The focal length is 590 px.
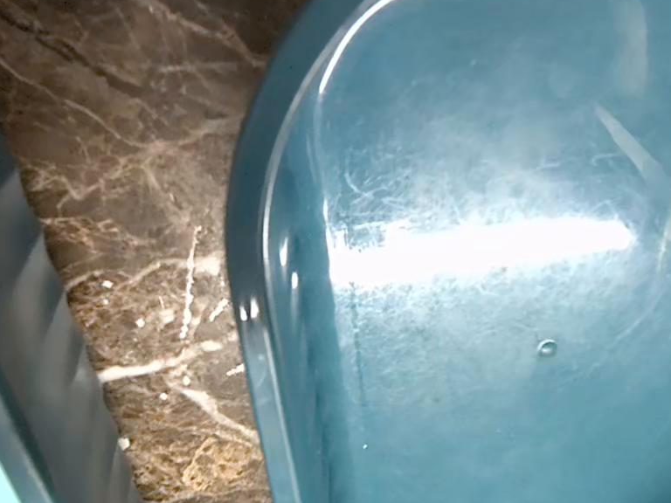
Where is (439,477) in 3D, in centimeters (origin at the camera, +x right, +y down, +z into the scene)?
(3.7, 7.5, 20.2)

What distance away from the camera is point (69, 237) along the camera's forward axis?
0.151m

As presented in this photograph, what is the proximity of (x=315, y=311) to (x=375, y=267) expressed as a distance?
0.067 ft

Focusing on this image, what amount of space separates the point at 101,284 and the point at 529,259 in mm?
119

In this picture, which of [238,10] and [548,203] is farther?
[548,203]

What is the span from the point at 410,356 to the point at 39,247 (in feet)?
0.348

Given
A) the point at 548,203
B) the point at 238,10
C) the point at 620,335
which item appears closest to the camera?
the point at 238,10

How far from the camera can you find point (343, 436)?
186 mm

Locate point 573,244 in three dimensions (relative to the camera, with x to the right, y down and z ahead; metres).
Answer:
(0.067, -0.001, 0.168)

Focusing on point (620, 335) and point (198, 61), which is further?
point (620, 335)

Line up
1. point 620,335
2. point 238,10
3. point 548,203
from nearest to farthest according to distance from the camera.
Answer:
point 238,10, point 548,203, point 620,335

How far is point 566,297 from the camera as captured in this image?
0.176 meters

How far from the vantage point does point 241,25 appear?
0.440ft

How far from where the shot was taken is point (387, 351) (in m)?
0.177

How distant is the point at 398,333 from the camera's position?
6.90 inches

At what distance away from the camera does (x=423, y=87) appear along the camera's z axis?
14.4cm

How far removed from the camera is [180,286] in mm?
161

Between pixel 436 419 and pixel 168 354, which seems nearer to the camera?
pixel 168 354

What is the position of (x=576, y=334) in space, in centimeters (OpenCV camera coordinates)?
(7.4, 2.4, 18.2)

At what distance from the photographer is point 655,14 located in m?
0.143

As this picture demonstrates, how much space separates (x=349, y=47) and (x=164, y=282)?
7.5cm

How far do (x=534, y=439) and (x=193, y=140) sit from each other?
14.5cm

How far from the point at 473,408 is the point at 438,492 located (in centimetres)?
3.6
